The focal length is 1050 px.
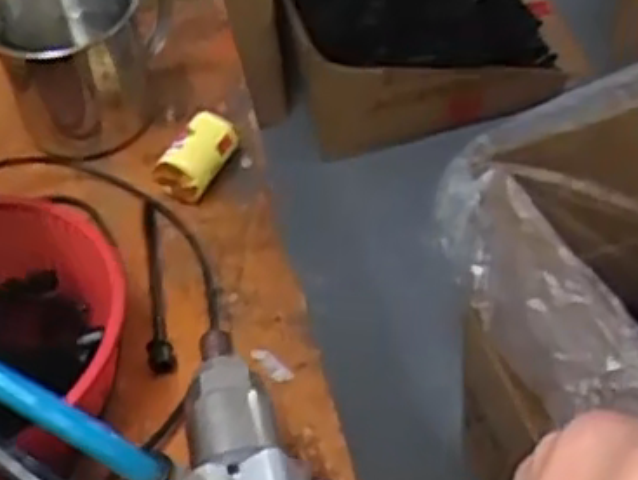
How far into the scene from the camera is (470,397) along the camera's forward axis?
1.01 m

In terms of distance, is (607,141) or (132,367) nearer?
(132,367)

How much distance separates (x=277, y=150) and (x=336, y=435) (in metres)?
1.23

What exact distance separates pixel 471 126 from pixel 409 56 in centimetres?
15.8

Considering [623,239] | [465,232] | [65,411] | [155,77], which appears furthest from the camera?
[623,239]

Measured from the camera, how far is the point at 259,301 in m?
0.45

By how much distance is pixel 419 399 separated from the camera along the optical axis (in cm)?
151.8

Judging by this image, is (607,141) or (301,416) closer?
(301,416)

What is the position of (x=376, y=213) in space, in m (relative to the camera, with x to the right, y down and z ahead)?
(0.092, -0.043, 1.765)

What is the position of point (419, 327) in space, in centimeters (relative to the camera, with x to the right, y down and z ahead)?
(13.8, 12.3, 148.7)

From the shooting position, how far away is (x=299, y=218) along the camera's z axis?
171.1 cm

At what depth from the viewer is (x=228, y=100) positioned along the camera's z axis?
545 mm

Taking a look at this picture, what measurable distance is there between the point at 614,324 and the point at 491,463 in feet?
0.91

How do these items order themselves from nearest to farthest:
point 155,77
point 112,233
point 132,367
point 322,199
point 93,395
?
point 93,395, point 132,367, point 112,233, point 155,77, point 322,199

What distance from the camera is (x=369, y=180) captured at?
1.67 m

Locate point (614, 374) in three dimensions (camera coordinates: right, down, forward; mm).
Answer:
(196, 91, 729)

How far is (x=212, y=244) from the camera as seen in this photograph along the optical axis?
1.558 feet

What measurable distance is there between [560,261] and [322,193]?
2.919ft

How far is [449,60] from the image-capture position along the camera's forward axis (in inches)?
62.31

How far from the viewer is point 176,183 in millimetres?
483

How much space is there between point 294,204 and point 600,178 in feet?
2.59

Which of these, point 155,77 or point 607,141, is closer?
point 155,77

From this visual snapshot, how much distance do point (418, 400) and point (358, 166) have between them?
36.7 cm
